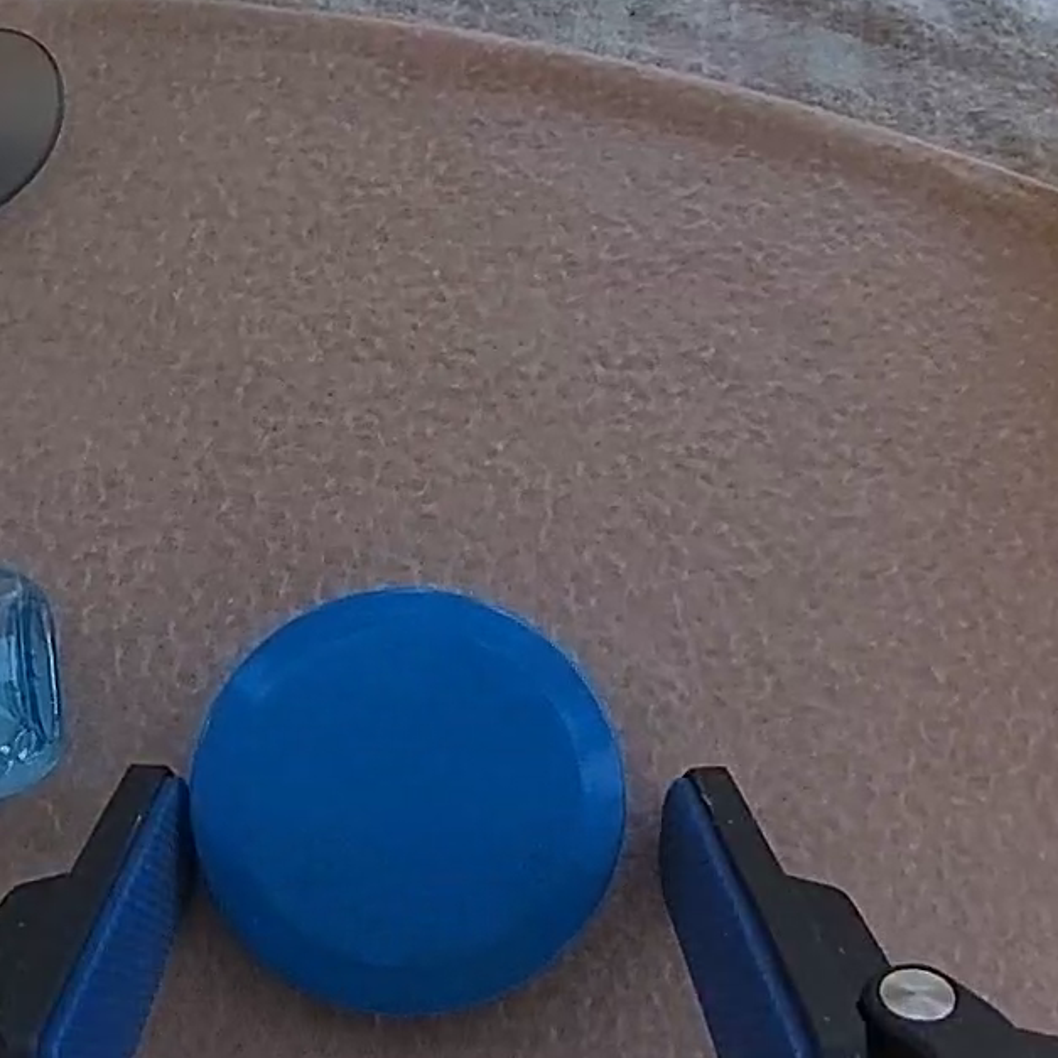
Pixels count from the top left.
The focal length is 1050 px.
Before I do anything, I need to know how wide the blue disc seen at (404, 775) is.
A) 5 cm
B) 2 cm
A)
What's the camera depth reading for the blue disc seen at (404, 775)?
A) 11 cm
B) 20 cm
A)
